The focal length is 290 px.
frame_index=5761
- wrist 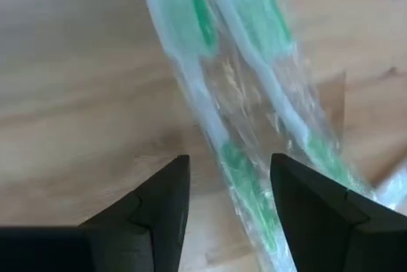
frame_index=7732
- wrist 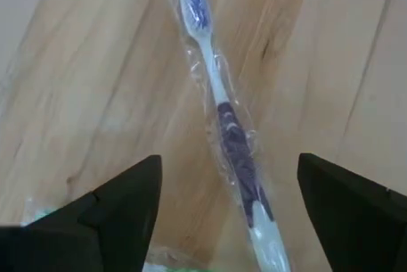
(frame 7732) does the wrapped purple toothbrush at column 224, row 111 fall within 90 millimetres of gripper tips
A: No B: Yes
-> B
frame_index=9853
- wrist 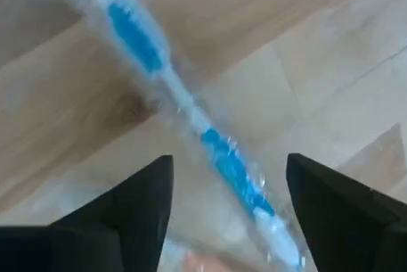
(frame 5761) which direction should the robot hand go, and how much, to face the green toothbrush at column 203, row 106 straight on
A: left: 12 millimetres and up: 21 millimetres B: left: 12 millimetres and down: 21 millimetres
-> A
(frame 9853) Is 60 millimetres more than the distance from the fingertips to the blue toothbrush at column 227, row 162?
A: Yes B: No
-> A
